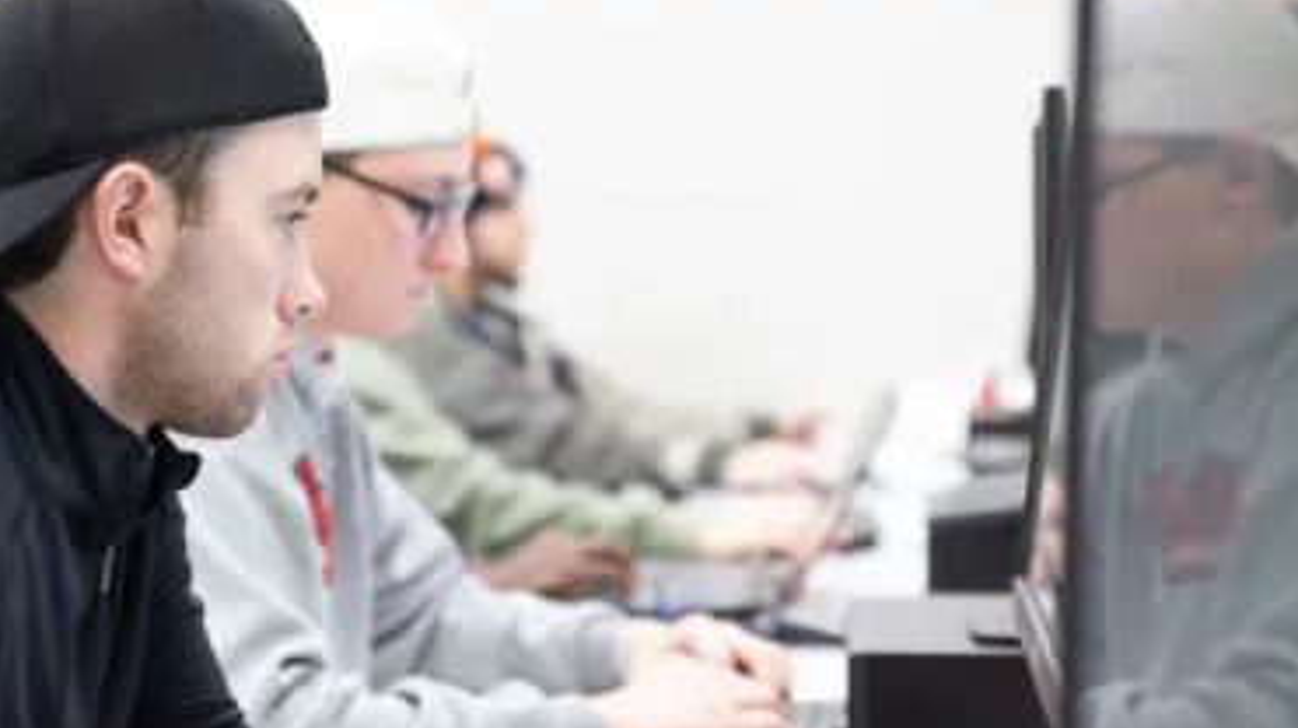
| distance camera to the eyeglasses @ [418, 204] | 3.61 metres. |
